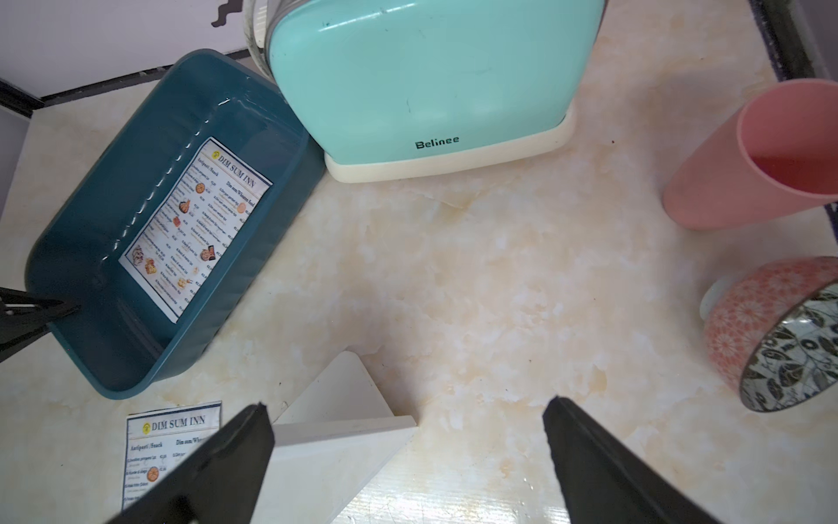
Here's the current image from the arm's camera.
Query: Which is farther from the gripper's fingertips, the dark teal tray at [126, 346] or the patterned bowl at [749, 315]?
(A) the dark teal tray (B) the patterned bowl
Result: (A)
Query: Should the mint-green Belinee toaster go down or up in the frame in order to reach the patterned bowl at [749, 315]?
(A) down (B) up
Result: (A)
Query: To end up at the mint-green Belinee toaster, does the dark teal tray at [126, 346] have to move farther from the camera or closer to it?
(A) farther (B) closer
Result: (B)
Query: Direction check: does moving the mint-green Belinee toaster to the patterned bowl at [749, 315] mean going left or right in the image?
(A) right (B) left
Result: (A)
